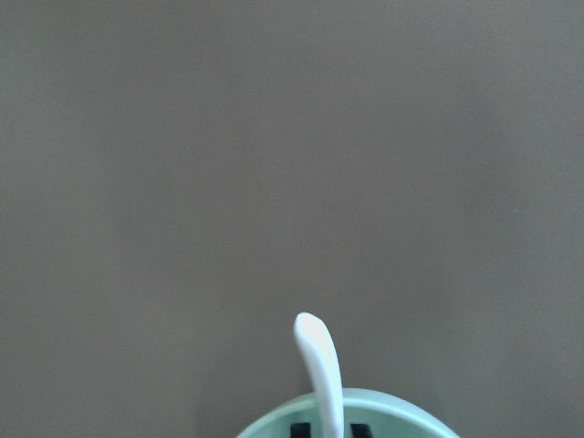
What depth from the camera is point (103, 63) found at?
0.846ft

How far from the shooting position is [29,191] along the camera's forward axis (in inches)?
10.74

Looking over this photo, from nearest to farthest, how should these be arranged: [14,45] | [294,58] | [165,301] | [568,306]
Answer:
[568,306], [294,58], [165,301], [14,45]

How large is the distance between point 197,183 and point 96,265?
8.4cm

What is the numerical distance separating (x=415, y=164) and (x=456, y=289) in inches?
2.60

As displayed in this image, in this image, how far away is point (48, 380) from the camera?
0.271 metres

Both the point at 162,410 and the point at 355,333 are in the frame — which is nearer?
the point at 355,333

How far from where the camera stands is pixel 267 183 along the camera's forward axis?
234mm

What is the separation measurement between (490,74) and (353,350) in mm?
155

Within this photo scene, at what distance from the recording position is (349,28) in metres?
0.222

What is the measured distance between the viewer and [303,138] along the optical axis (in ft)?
0.750

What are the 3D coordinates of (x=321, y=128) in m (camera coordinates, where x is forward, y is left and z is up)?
(0.226, -0.015, 0.048)

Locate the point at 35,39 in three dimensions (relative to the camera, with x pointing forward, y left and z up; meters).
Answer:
(0.270, 0.166, 0.115)

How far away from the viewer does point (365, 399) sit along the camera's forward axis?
201mm

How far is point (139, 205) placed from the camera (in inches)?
9.99

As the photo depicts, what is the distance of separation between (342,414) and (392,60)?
0.175 meters

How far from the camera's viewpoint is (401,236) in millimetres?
217

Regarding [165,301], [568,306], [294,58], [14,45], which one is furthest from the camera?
[14,45]

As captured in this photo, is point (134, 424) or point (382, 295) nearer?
point (382, 295)

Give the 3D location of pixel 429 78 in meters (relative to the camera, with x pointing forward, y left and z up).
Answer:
(0.213, -0.069, 0.070)

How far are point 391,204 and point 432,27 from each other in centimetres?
9.1

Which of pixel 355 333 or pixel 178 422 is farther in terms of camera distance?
pixel 178 422

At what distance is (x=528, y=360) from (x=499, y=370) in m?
0.014
